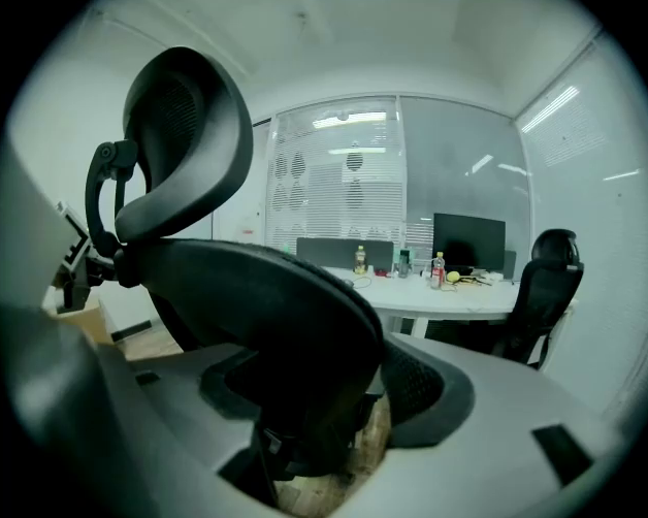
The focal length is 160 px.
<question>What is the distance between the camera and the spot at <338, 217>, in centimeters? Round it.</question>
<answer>129 centimeters</answer>
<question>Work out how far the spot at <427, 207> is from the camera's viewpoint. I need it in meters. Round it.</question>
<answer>1.02 meters</answer>
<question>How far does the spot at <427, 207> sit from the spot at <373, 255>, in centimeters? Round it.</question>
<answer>57 centimeters</answer>
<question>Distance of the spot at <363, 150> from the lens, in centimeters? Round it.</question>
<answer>115 centimeters</answer>
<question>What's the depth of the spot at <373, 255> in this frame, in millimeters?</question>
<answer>1150 millimeters</answer>
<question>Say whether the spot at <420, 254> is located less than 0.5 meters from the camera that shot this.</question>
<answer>No</answer>
